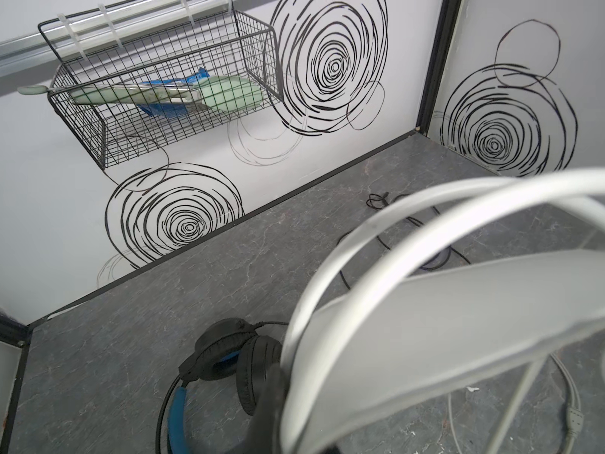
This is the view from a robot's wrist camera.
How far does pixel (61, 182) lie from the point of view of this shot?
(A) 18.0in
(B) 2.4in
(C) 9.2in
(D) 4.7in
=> A
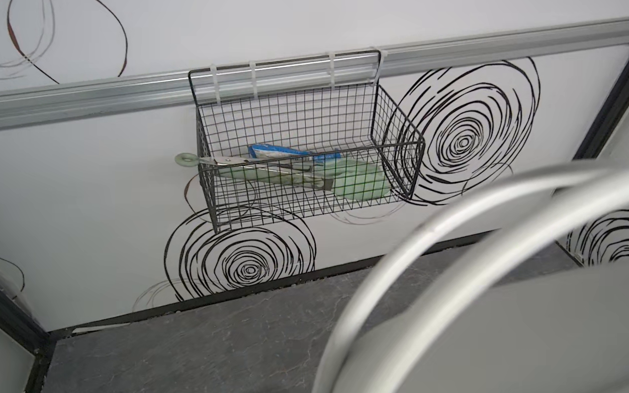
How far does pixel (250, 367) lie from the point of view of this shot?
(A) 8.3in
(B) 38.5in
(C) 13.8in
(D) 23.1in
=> D
